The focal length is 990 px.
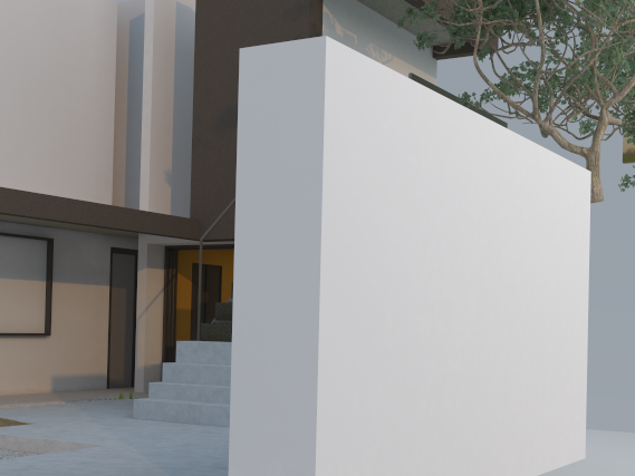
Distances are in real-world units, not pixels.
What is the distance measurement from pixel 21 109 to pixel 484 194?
27.5ft

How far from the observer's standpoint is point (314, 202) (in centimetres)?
451

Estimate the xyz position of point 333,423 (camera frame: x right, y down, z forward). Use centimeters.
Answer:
(7, 86, 452)

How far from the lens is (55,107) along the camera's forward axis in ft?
43.8

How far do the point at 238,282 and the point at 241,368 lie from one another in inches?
16.1

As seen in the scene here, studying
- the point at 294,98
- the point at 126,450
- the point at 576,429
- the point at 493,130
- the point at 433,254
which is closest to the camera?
the point at 294,98

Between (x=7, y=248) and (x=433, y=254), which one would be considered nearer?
(x=433, y=254)

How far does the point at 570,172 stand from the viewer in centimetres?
764

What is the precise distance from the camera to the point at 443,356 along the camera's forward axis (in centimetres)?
558

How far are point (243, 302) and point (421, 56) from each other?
10683 millimetres

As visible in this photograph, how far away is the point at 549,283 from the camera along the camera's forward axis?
23.6 feet

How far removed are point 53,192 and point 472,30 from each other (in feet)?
19.5

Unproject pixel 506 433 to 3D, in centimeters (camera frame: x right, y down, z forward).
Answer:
(125, 129, 639)

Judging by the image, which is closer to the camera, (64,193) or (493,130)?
(493,130)

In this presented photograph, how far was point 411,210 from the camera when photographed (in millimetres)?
5259

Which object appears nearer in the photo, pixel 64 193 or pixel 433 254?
pixel 433 254

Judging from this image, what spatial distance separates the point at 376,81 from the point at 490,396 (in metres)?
2.30

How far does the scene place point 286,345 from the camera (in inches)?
178

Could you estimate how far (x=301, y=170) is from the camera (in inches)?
179

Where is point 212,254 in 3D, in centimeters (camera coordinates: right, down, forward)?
(-156, 26, 1479)

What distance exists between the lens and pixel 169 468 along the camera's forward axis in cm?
614

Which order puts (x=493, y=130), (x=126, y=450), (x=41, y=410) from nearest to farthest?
(x=493, y=130)
(x=126, y=450)
(x=41, y=410)

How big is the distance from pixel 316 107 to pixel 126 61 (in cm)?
1118
